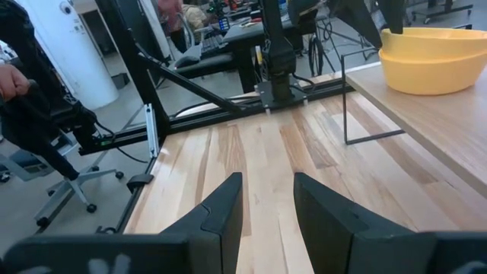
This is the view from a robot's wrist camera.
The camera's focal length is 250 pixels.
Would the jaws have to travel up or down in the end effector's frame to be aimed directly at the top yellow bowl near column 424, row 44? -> up
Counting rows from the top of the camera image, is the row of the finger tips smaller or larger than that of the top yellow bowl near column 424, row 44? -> larger
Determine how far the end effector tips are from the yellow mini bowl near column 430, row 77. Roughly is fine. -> 28 centimetres
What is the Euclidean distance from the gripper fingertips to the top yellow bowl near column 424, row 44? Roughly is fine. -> 28 centimetres
